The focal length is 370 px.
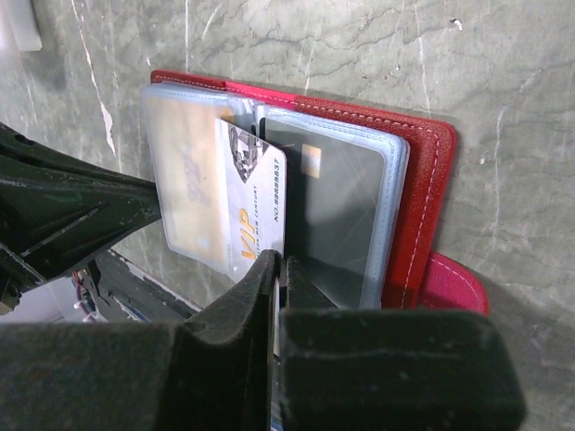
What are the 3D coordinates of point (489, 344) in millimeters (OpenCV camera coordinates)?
(18, 11, 32)

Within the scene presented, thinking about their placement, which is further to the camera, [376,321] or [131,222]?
[131,222]

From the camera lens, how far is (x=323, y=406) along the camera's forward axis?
0.094ft

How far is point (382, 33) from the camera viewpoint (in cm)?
10.5

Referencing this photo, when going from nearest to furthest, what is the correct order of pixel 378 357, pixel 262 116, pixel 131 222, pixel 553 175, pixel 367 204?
pixel 378 357
pixel 553 175
pixel 367 204
pixel 262 116
pixel 131 222

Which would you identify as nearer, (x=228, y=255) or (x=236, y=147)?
(x=236, y=147)

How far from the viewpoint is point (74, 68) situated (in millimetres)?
275

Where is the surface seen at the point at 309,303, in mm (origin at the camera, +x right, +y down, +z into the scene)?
(5, 21, 88)

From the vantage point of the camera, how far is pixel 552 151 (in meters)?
0.086

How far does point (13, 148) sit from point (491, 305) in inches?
8.62

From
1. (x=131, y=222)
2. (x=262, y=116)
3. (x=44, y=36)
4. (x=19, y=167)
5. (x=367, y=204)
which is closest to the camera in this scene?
(x=367, y=204)

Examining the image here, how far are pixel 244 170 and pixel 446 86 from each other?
8.2 centimetres

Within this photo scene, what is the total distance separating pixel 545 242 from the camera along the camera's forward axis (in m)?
0.094

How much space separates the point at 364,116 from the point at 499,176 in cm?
4.3

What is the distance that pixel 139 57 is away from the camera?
20.5 centimetres

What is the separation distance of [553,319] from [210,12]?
165 millimetres

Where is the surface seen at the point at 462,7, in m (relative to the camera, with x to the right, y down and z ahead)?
(0.044, -0.052, 0.089)

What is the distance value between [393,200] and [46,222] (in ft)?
0.587

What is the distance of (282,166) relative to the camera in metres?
0.129

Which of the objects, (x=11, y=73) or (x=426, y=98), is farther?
(x=11, y=73)

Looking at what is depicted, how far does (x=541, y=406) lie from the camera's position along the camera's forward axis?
11.0cm

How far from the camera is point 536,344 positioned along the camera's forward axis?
0.104 metres

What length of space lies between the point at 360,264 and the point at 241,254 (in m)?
0.069
